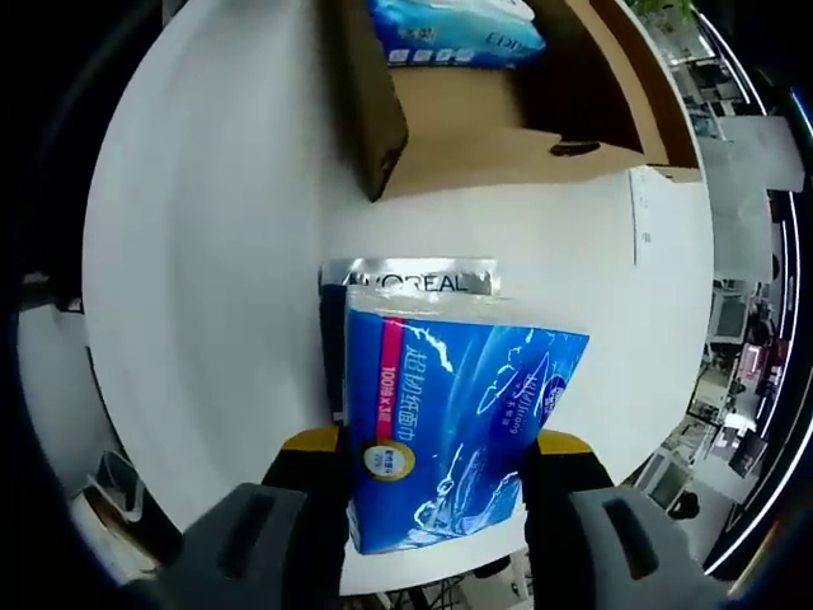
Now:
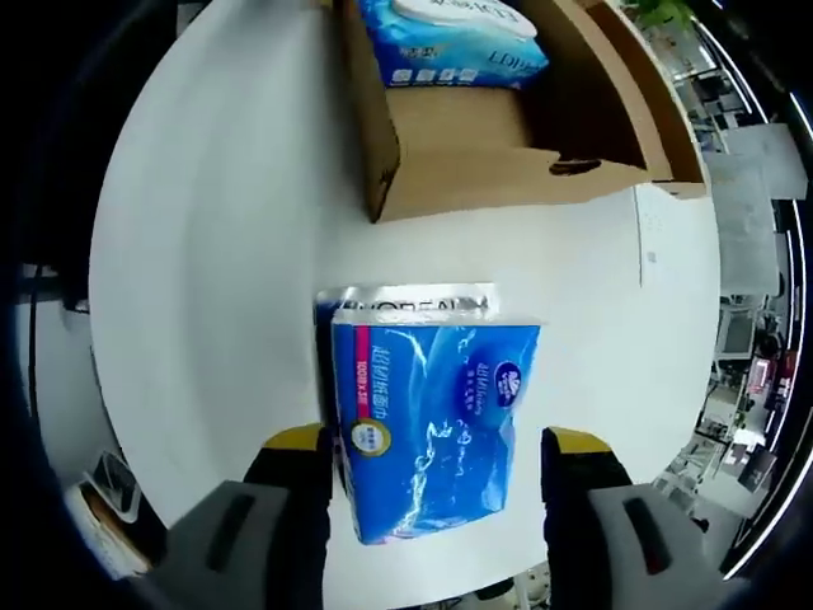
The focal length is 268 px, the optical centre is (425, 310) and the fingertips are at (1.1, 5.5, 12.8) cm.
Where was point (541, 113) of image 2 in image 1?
[537, 94]
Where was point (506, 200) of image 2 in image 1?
[506, 179]
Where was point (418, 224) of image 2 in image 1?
[418, 200]
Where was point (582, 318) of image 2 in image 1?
[578, 297]
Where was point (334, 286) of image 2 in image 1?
[337, 258]
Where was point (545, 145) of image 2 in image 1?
[544, 126]
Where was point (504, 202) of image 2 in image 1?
[503, 181]
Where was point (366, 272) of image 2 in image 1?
[368, 246]
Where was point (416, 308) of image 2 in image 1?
[421, 281]
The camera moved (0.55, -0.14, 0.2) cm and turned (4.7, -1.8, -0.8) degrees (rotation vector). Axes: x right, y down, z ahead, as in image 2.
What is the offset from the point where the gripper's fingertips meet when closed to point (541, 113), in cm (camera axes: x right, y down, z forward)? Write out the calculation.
In image 1: (537, 94)
Lens distortion: too large to triangulate
Depth by eye ≈ 16.4 cm
Right of the camera ≈ 9.8 cm
Down from the camera ≈ -16.5 cm
Offset = (right, down, depth) - fingertips = (9.8, -16.5, 16.4) - (1.1, 5.5, 12.8) = (8.7, -22.0, 3.6) cm
Between the fingers? no
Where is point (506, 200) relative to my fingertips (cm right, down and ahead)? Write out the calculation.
In image 1: (506, 179)
Lens distortion: too large to triangulate
Depth by eye ≈ 14.8 cm
Right of the camera ≈ 4.9 cm
Down from the camera ≈ -6.7 cm
Offset = (right, down, depth) - fingertips = (4.9, -6.7, 14.8) - (1.1, 5.5, 12.8) = (3.8, -12.2, 2.0) cm
Between the fingers? no
